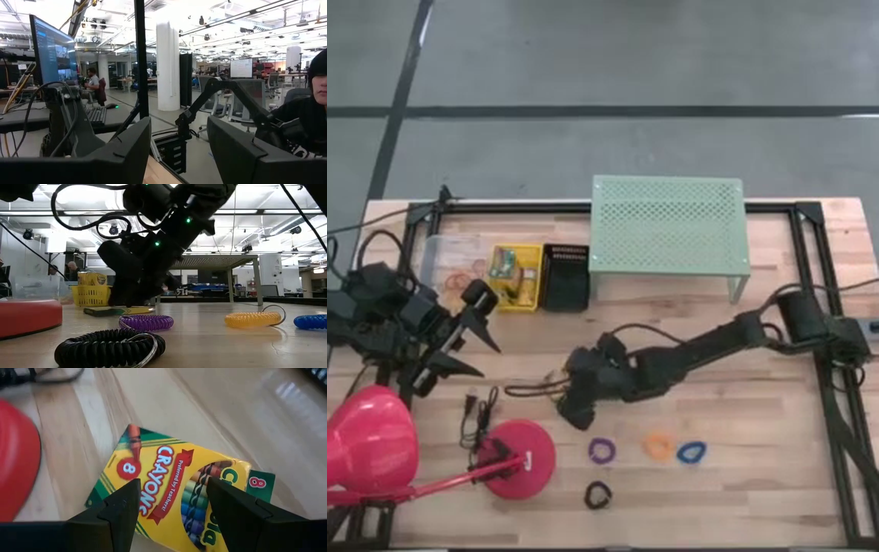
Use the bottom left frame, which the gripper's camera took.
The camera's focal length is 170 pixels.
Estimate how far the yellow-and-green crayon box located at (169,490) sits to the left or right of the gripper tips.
left by 7 mm
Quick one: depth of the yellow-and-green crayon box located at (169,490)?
101 mm
